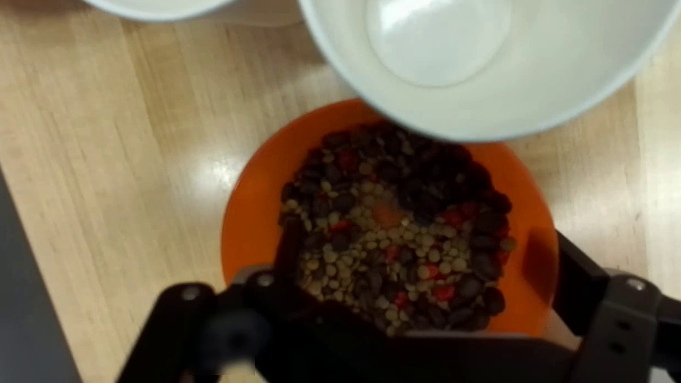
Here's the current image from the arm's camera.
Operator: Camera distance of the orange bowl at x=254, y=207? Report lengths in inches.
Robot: 6.8in
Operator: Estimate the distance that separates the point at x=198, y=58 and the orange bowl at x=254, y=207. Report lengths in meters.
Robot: 0.076m
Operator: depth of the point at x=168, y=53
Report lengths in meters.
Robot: 0.191m
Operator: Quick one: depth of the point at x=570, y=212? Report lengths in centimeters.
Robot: 17.4cm
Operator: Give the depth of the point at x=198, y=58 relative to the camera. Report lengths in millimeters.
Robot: 189mm
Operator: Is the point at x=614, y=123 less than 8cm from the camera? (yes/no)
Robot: No
